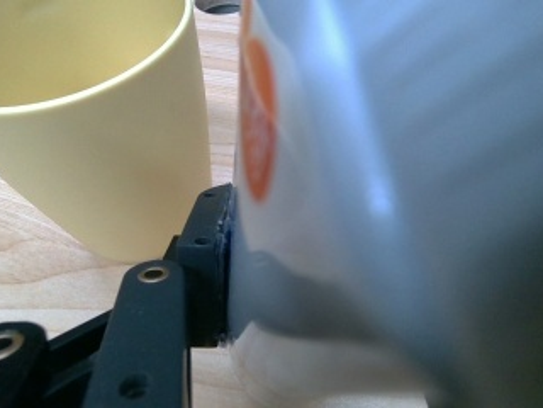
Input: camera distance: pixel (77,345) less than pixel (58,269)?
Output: Yes.
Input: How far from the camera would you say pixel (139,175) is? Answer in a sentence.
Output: It's about 0.120 m away.
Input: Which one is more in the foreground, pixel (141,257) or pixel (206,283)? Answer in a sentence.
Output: That would be pixel (206,283).
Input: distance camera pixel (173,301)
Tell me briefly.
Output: Looks like 0.064 m.
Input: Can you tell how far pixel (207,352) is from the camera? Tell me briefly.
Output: Roughly 0.151 m from the viewpoint.
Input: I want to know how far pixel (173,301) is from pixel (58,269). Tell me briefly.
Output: Just about 0.138 m.
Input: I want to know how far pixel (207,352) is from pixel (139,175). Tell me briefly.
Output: Estimated: 0.079 m.
